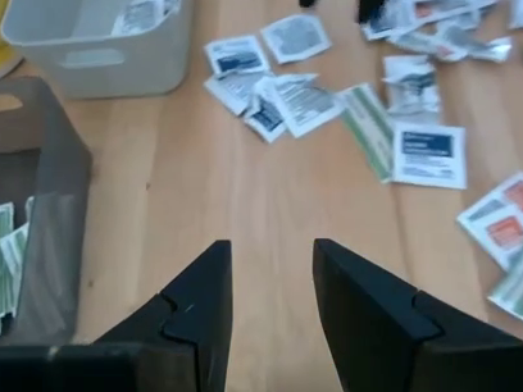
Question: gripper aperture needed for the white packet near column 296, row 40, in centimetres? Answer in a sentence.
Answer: The true width of the white packet near column 296, row 40 is 5.3 centimetres.

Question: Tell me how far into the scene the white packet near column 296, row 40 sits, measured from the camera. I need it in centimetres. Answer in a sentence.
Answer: Measured from the camera, the white packet near column 296, row 40 is 37.9 centimetres away.

